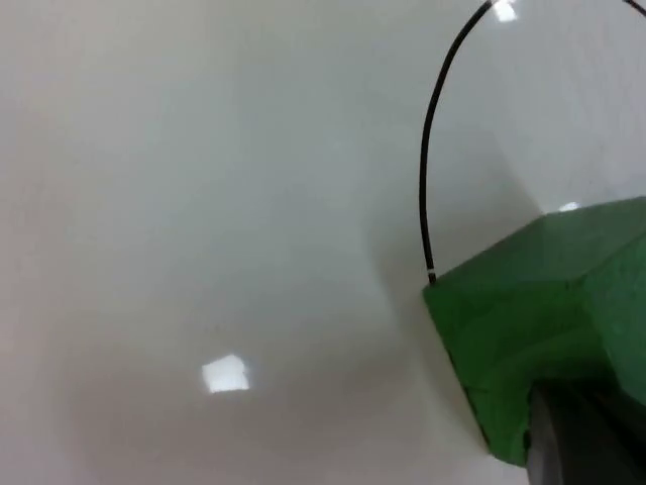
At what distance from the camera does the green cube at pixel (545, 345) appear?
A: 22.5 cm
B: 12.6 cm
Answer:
B: 12.6 cm
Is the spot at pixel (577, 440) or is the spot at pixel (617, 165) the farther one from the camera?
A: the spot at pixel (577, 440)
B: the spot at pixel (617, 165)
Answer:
B: the spot at pixel (617, 165)
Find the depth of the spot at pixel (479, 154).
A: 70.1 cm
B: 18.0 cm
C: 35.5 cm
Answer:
B: 18.0 cm
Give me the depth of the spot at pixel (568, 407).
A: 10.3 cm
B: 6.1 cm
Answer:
A: 10.3 cm
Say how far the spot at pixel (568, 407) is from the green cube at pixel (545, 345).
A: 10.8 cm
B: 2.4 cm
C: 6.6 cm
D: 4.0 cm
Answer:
B: 2.4 cm
